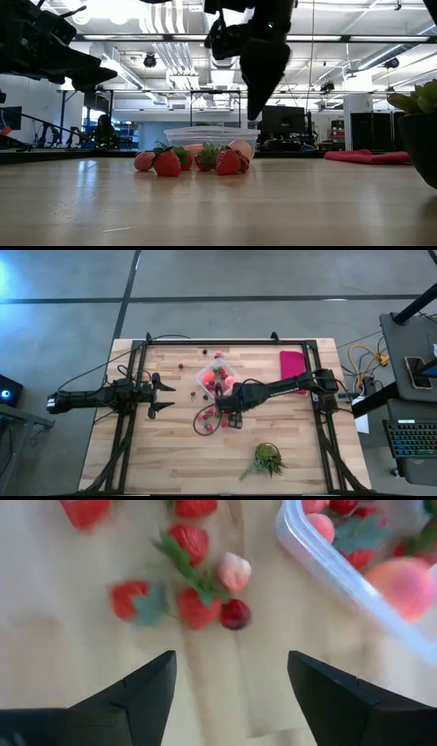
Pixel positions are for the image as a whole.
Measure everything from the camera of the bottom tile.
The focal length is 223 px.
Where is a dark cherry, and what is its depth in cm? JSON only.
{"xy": [235, 614], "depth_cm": 17.1}
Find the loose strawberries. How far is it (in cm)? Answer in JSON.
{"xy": [193, 609], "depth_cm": 15.7}
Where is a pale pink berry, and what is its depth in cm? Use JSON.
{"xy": [234, 572], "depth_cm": 16.4}
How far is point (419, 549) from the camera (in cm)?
18.3
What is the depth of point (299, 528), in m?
0.136
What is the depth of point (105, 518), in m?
0.165
